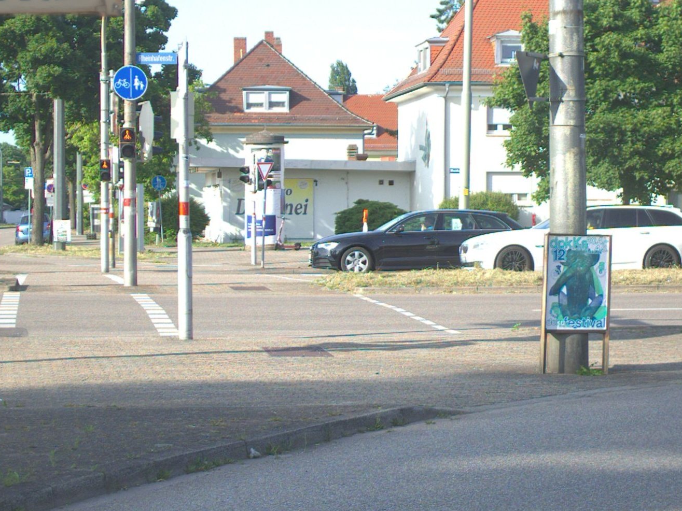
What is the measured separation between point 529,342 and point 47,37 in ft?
147

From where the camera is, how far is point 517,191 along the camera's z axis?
71319 millimetres

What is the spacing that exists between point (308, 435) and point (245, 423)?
1.67 ft

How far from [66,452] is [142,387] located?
4583 mm

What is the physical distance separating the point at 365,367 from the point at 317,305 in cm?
959

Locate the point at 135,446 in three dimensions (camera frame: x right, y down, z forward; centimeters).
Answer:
(-118, 109, 1022)

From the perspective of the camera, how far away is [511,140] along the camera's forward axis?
71.3m

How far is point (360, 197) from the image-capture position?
76907 millimetres

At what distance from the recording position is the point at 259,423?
1161 cm

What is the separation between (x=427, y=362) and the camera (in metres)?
17.4

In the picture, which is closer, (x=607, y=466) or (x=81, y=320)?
(x=607, y=466)

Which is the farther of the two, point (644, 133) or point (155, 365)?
point (644, 133)

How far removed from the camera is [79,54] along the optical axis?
6167 cm

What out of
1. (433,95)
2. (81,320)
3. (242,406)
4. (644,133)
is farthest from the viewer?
(433,95)

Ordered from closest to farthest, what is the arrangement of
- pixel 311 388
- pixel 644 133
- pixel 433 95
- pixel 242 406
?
1. pixel 242 406
2. pixel 311 388
3. pixel 644 133
4. pixel 433 95

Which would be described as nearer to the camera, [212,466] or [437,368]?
[212,466]

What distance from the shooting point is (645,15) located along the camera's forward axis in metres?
58.1

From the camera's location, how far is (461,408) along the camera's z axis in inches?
527

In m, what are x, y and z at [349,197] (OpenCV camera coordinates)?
(0.37, -2.50, 76.84)

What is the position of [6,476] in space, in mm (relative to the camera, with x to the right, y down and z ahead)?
(-1727, 1134, 9195)

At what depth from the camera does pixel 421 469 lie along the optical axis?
34.0 ft

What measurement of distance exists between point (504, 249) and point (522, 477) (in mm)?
24186

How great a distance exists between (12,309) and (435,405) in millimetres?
12350
